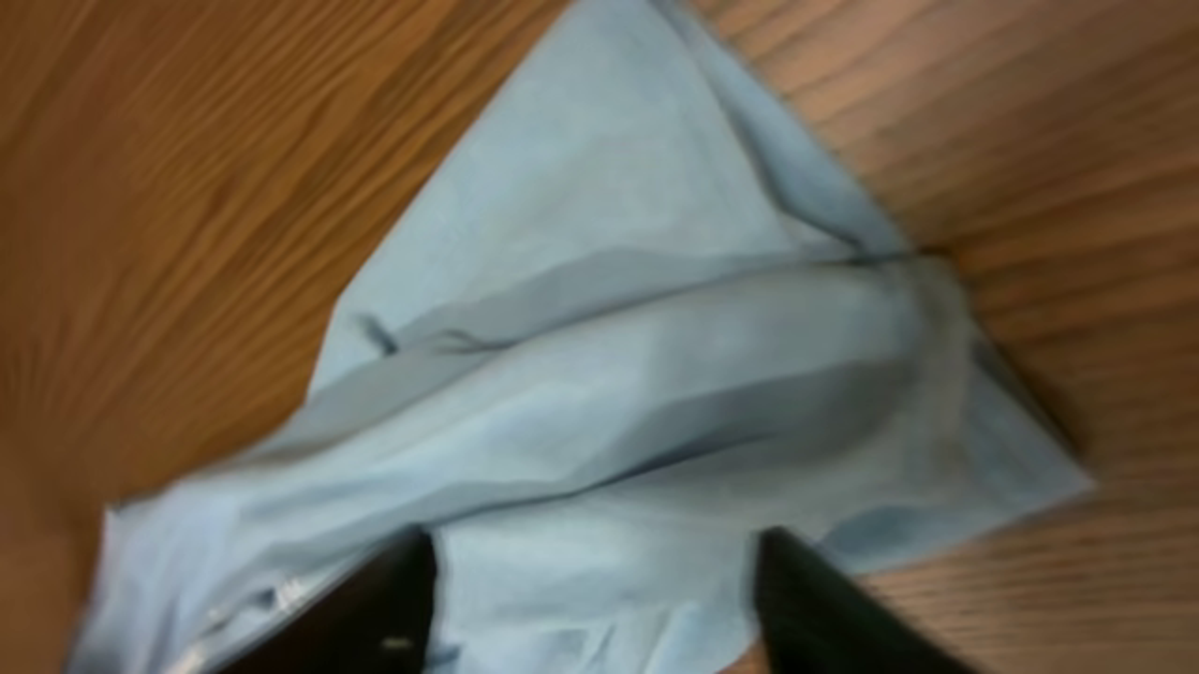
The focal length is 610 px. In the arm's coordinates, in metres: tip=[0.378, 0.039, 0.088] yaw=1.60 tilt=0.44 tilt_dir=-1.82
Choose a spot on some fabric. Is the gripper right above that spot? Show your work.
Fabric: pixel (688, 373)
Spot straight below the gripper: (717, 381)
Offset right in the picture ≈ -0.008 m
Offset up in the picture ≈ 0.001 m
Picture right, in the arm's axes = (cos(yaw), sin(yaw)) = (cos(1.60), sin(1.60)) = (-0.029, 1.000)
Picture up, in the arm's axes = (-sin(yaw), cos(yaw)) = (-1.000, -0.029)
Move = offset right × picture right + offset up × picture up = -0.008 × (-0.029, 1.000) + 0.001 × (-1.000, -0.029) = (-0.001, -0.008) m
Target = tip + move = (0.378, 0.039) + (-0.001, -0.008) = (0.377, 0.031) m
Distance to move = √((-0.001)² + (-0.008)²) = 0.008 m
Lined up (within 0.02 m)? 0.008 < 0.02, so yes
